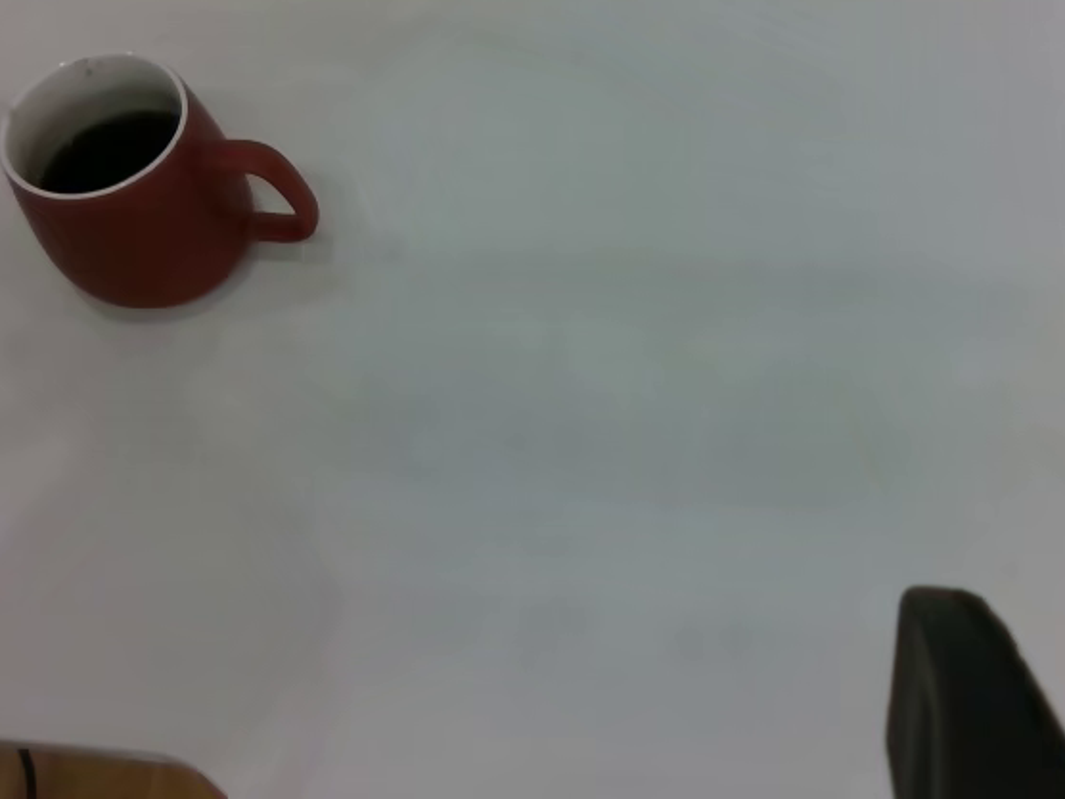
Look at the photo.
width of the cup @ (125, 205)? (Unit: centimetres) 9.5
